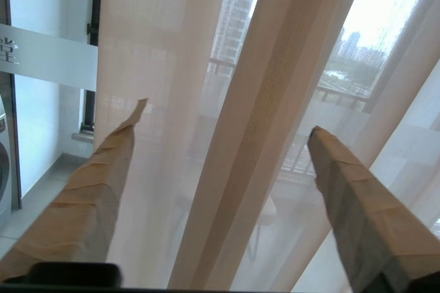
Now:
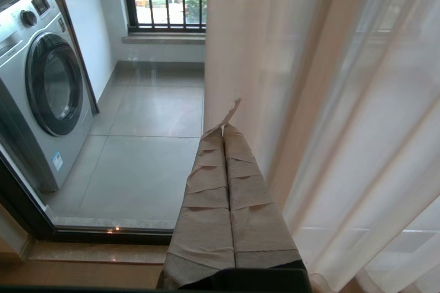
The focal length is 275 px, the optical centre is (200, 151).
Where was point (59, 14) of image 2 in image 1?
[2, 116]
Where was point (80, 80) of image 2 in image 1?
[5, 179]
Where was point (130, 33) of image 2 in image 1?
[83, 131]
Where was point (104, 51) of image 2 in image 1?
[49, 145]
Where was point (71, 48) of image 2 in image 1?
[5, 148]
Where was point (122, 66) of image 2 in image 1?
[65, 160]
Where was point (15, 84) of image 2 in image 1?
out of view
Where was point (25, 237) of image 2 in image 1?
out of view
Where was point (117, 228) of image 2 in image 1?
out of view
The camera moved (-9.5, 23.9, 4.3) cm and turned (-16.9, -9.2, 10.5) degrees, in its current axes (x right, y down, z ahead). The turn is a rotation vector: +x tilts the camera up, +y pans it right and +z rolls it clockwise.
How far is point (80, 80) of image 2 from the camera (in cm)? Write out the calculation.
Same point in image 1: (5, 179)
Lens distortion: small
Corrected for the turn = (5, 179) rotated by (16.9, 9.2, -10.5) degrees = (66, 127)
Disparity in y = 127 - 80 = 47 px
Pixels from centre = 127 - 151 = -24 px
Depth = (focal length * move down - pixels from centre * move ahead) / disparity = (275 * 23.9 - (-24) * 4.3) / 47 = (6572.5 - (-103.2)) / 47 = 6675.7 / 47 = 142.0 cm
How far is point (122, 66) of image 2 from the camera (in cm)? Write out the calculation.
Same point in image 1: (65, 160)
Lens distortion: small
Corrected for the turn = (65, 160) rotated by (16.9, 9.2, -10.5) degrees = (110, 100)
Disparity in y = 100 - 66 = 34 px
Pixels from centre = 100 - 151 = -51 px
Depth = (focal length * move down - pixels from centre * move ahead) / disparity = (275 * 23.9 - (-51) * 4.3) / 34 = (6572.5 - (-219.3)) / 34 = 6791.8 / 34 = 199.8 cm
